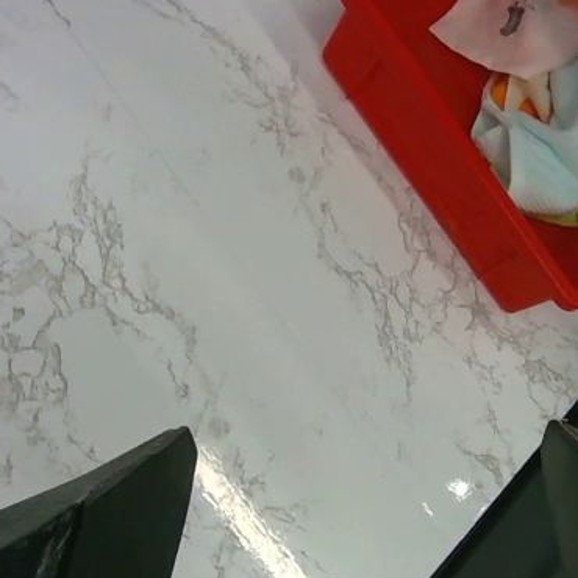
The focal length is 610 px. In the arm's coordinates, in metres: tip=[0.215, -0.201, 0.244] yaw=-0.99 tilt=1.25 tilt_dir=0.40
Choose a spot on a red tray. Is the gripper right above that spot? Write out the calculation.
Red tray: at (416, 92)
Spot straight below the gripper: (173, 512)
Error right in the image ≈ 0.122 m
Error up in the image ≈ 0.284 m
Image right, in the arm's axes = (cos(yaw), sin(yaw)) = (cos(-0.99), sin(-0.99)) = (0.549, -0.836)
Image up, in the arm's axes = (-sin(yaw), cos(yaw)) = (0.836, 0.549)
Move = error right · image right + error up · image up = 0.122 · (0.549, -0.836) + 0.284 · (0.836, 0.549) = (0.304, 0.054) m
Target = tip + move = (0.215, -0.201) + (0.304, 0.054) = (0.519, -0.147) m
Length of the move = √(0.304² + 0.054²) = 0.309 m
Lined up (within 0.02 m)? 0.309 ≥ 0.02, so no
